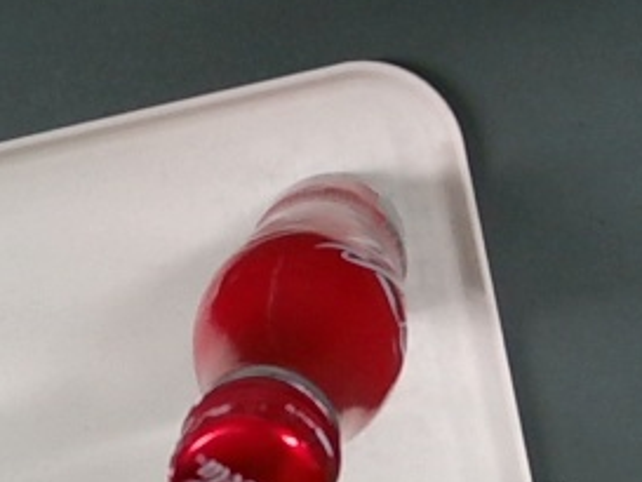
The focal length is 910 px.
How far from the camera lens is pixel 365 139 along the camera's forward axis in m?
0.32

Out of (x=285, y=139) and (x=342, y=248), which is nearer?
(x=342, y=248)

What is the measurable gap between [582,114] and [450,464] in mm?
135

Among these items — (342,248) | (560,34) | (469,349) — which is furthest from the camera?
(469,349)

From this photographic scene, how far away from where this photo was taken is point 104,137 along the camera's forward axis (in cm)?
32.2

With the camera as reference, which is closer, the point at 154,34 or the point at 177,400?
the point at 154,34

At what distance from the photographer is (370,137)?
0.32 metres

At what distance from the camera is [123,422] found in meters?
0.34

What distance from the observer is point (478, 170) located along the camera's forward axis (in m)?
0.32

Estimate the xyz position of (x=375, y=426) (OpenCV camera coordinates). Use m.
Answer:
(0.020, 0.068, 0.335)

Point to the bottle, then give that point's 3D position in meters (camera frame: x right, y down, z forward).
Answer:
(292, 377), at (-0.006, 0.027, 0.180)

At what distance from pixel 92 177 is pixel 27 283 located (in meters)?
0.05

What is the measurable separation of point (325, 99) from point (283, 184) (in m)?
0.03

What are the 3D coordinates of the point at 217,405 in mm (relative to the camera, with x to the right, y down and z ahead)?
(-19, 31, 171)

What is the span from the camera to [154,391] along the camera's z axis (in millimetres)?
338

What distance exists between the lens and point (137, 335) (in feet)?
1.10

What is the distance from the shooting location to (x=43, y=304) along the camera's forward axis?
13.17 inches

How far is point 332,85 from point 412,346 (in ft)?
0.32
